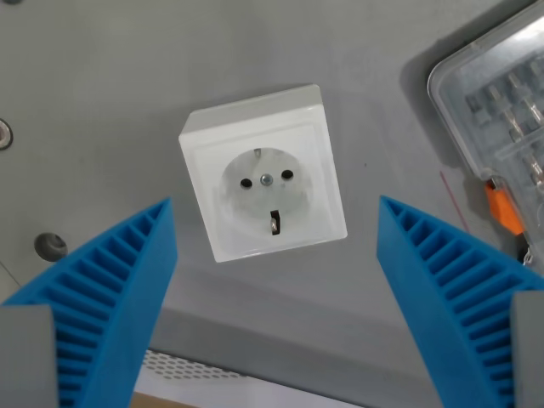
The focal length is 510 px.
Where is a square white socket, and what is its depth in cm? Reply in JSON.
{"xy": [269, 135], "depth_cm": 21.0}
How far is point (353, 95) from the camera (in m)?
0.25
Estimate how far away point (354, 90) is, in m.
0.25
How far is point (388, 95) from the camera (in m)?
0.25
